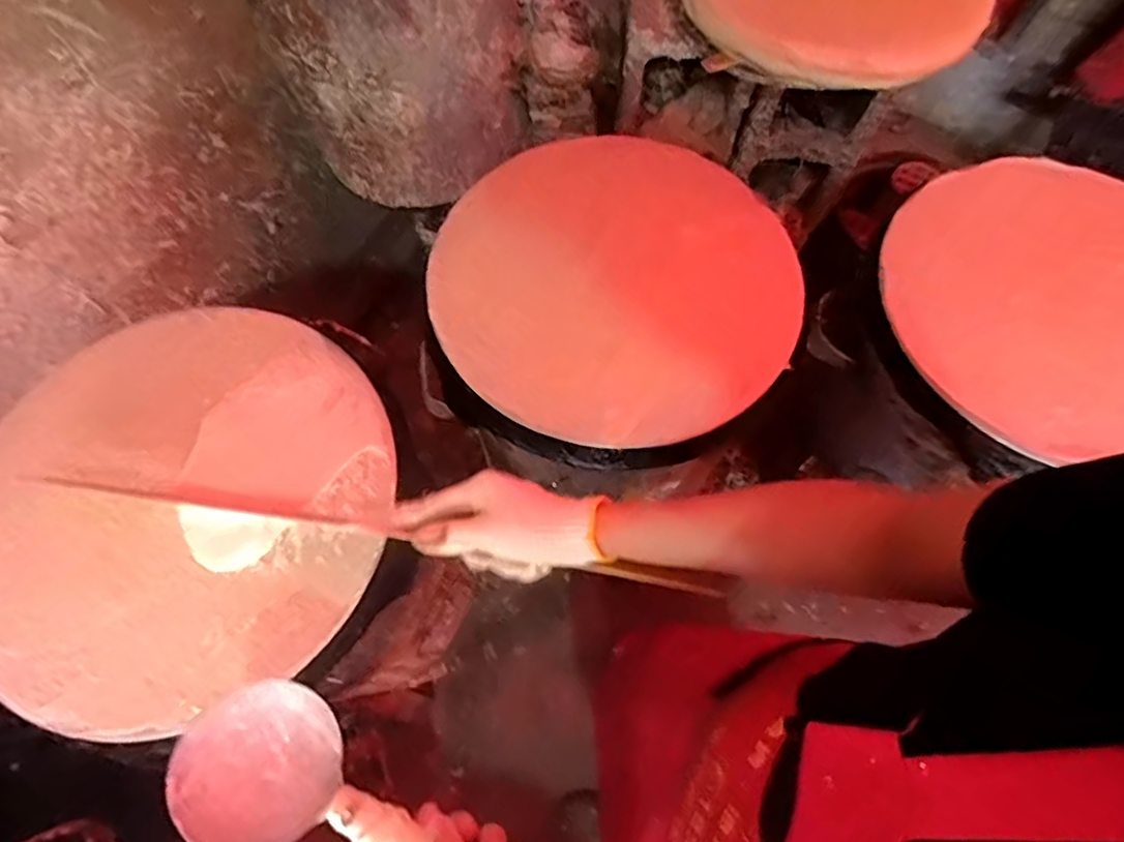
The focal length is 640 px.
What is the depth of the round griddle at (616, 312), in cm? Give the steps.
Edge pixels: (426, 292), (806, 292)
Physical size ≈ 38.8 cm
Size in the image = 806 - 426 = 380 px
Depth = focal length · physical size / size in the image = 640 · 38.8 / 380 = 65.3 cm
